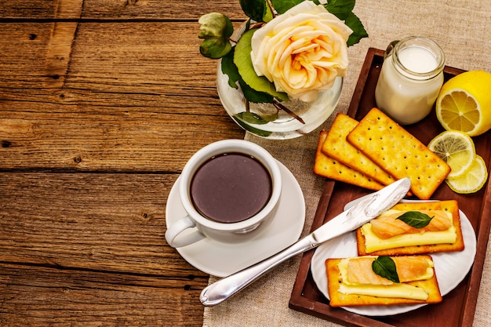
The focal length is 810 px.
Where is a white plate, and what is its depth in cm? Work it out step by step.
Position in the image: (442, 268)
Opposite edges: (312, 273), (472, 262)
Span in the image = sqrt((472 - 312)**2 + (273 - 262)**2) = 160 px
Real span ~ 14.1 cm
Depth = focal length * real span / span in the image = 810 * 14.1 / 160 = 71.4 cm
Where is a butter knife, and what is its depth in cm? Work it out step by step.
Position in the image: (310, 240)
Opposite edges: (201, 301), (409, 183)
Span in the image = sqrt((409 - 201)**2 + (301 - 183)**2) = 239 px
Real span ~ 21.2 cm
Depth = focal length * real span / span in the image = 810 * 21.2 / 239 = 71.8 cm
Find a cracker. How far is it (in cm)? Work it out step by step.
Position in the image: (375, 299)
Opposite edges: (328, 288), (441, 295)
Span in the image = sqrt((441 - 328)**2 + (295 - 288)**2) = 113 px
Real span ~ 9.7 cm
Depth = focal length * real span / span in the image = 810 * 9.7 / 113 = 69.5 cm
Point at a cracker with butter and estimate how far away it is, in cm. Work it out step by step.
Position in the image: (379, 287)
Opposite edges: (327, 281), (437, 281)
Span in the image = 437 - 327 = 110 px
Real span ~ 9.4 cm
Depth = focal length * real span / span in the image = 810 * 9.4 / 110 = 69.2 cm
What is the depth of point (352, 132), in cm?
74.9
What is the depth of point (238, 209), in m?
0.696
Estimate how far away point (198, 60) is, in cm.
84.5
